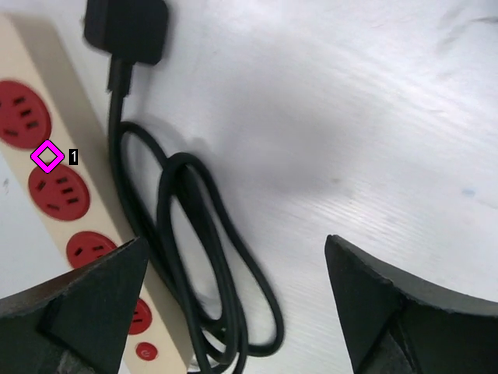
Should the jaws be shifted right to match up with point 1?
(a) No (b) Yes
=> (a) No
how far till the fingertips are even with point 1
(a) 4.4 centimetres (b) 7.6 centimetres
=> (a) 4.4 centimetres
